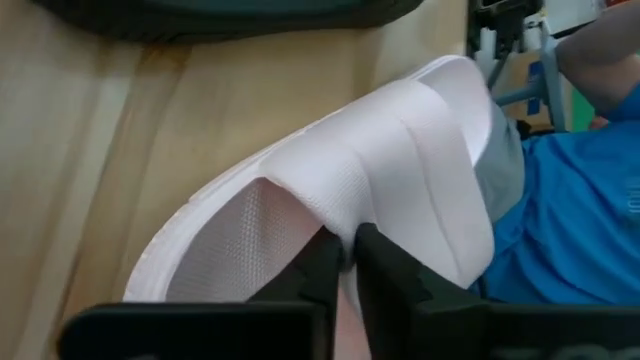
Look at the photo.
Q: distance from camera to the spot at pixel (359, 184)? Measure in meters. Round it. Answer in JSON.
A: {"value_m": 0.10}
Q: what is distance of the spot at pixel (541, 90) to the camera
Measure in meters. Round it. Answer in JSON.
A: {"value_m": 0.80}
Q: Camera distance of the spot at pixel (312, 138)? Measure in meters. Round it. Answer in JSON.
A: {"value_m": 0.11}
Q: The spot at pixel (367, 58) and the spot at pixel (359, 184): distance? Measure in meters. Round it. Answer in JSON.
A: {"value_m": 0.12}
Q: Does the spot at pixel (146, 220) appear closer to the camera than the spot at pixel (367, 58) in this picture? Answer in JSON.
A: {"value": true}
Q: What's the straight distance from the spot at pixel (445, 83) over to the spot at pixel (312, 138)? Measure in meters. Round it. Answer in JSON.
A: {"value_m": 0.12}
Q: Which is nearer to the camera, would you say: the spot at pixel (445, 83) or the spot at pixel (34, 105)? Answer in JSON.
A: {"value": "spot at pixel (34, 105)"}
